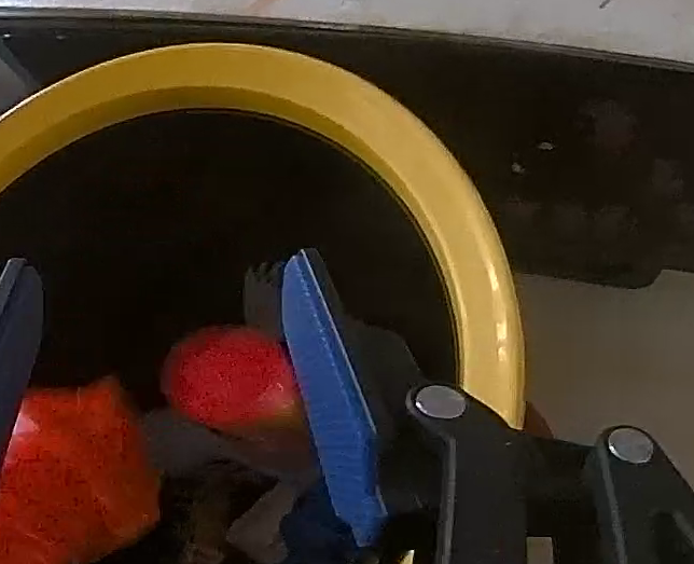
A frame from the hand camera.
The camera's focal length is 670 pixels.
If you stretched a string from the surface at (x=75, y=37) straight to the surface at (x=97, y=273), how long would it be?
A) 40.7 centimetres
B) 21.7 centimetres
B) 21.7 centimetres
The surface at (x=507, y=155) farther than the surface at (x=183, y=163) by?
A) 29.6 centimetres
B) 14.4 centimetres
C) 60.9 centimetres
B) 14.4 centimetres
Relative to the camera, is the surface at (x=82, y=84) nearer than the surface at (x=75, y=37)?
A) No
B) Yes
B) Yes
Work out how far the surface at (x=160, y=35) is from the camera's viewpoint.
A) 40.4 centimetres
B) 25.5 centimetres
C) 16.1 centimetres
A) 40.4 centimetres
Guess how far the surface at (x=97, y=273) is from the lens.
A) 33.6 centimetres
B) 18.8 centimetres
A) 33.6 centimetres
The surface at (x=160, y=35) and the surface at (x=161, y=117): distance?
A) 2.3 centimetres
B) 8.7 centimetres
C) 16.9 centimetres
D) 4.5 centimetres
C) 16.9 centimetres
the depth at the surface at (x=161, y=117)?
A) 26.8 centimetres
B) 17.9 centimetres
A) 26.8 centimetres
